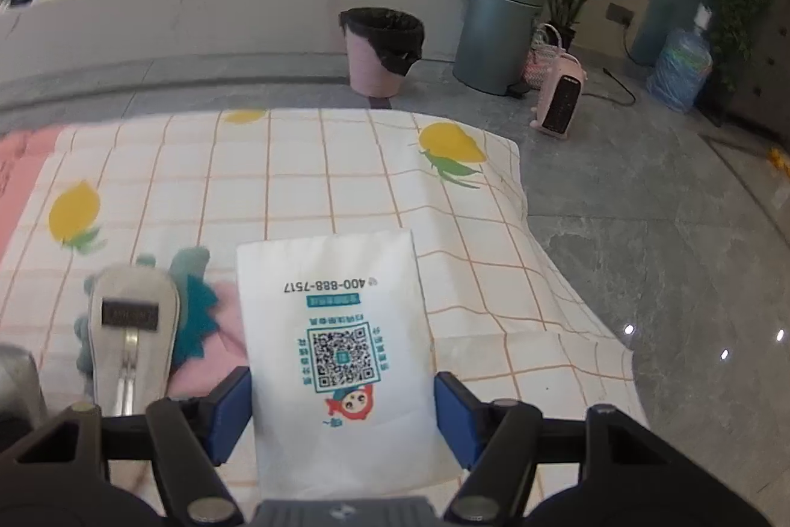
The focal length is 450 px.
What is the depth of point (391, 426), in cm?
12.8
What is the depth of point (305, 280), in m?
0.146
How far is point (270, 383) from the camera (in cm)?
13.2
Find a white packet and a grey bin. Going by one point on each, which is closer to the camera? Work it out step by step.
White packet: at (333, 311), depth ≈ 14.2 cm
Grey bin: at (503, 6), depth ≈ 114.4 cm
Compare the depths: 14.2 < 114.4
Closer: white packet
